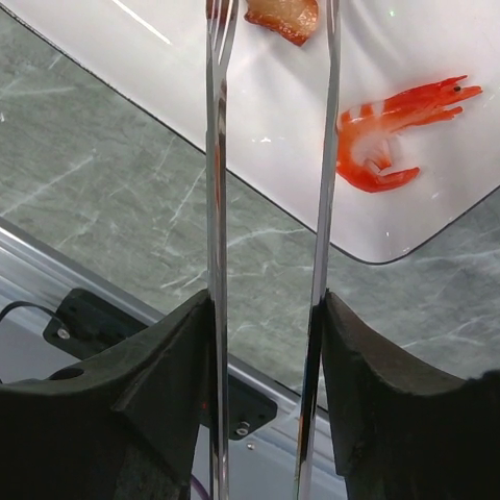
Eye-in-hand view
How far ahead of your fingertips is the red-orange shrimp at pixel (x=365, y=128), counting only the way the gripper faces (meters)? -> 0.088 meters
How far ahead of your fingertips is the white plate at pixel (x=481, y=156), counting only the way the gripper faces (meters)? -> 0.074 meters
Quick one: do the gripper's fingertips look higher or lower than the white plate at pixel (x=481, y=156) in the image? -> lower
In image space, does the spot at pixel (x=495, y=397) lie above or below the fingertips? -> below
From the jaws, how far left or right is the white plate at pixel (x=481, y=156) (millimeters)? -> 99 millimeters to the right
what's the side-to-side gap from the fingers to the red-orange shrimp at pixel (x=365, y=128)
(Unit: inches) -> 1.8 inches to the right
